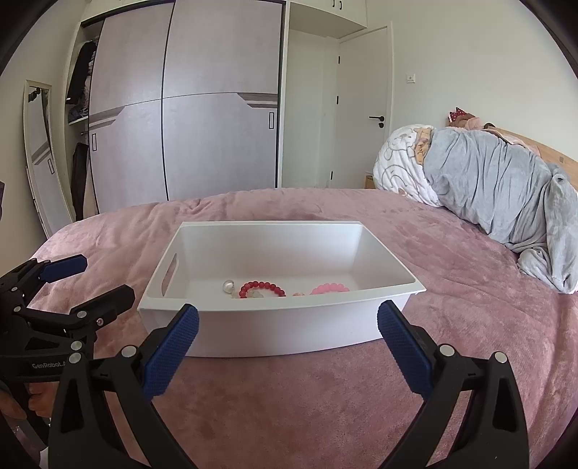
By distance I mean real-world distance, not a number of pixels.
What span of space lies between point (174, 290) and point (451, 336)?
402 millimetres

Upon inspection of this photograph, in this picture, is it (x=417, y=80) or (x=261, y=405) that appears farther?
(x=417, y=80)

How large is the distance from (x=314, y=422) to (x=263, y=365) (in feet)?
0.290

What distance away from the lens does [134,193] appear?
142.3 cm

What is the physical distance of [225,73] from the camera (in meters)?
1.285

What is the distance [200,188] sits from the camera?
1635 millimetres

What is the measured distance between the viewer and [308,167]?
2.587 metres

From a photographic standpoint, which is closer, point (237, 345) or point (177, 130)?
point (237, 345)

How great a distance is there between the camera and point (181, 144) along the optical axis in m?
1.423

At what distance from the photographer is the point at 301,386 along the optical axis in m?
0.198

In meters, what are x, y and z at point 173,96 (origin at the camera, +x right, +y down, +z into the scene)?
(-0.848, -1.063, 1.221)

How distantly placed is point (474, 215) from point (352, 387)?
0.841 metres

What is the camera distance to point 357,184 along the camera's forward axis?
89.96 inches

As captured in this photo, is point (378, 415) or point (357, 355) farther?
point (357, 355)

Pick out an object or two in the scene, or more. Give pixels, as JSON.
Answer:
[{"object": "mirror", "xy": [43, 152]}, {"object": "red bracelet", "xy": [262, 285]}]

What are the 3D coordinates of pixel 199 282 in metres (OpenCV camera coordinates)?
(-0.147, 0.070, 0.343)

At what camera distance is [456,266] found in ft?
1.418

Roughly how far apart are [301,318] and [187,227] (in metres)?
0.215
